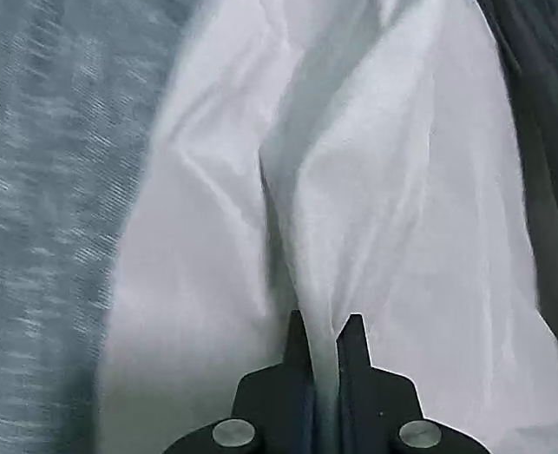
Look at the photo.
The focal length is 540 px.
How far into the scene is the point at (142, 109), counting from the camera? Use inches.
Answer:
Maybe 6.7 in.
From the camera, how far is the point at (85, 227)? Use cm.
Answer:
Its depth is about 15.2 cm.
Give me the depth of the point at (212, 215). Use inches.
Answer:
5.6 in or so.
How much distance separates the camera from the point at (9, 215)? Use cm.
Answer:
I'd say 14.6 cm.
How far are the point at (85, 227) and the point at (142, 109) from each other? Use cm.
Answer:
That's roughly 4.6 cm.
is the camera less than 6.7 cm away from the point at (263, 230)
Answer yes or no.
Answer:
no
